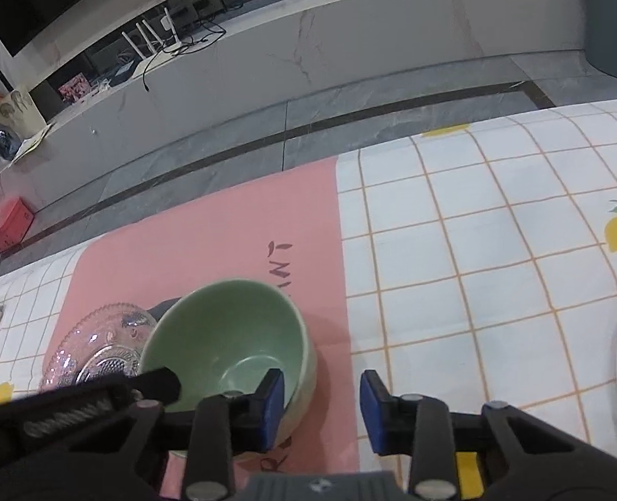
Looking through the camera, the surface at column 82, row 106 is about 133.2 centimeters away.
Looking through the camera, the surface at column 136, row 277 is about 33.0 centimeters away.
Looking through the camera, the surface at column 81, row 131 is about 132.9 centimeters away.
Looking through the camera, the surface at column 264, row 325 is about 19.1 centimeters away.
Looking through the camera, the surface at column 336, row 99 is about 121.9 centimeters away.
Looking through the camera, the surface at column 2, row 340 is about 36.7 centimeters away.
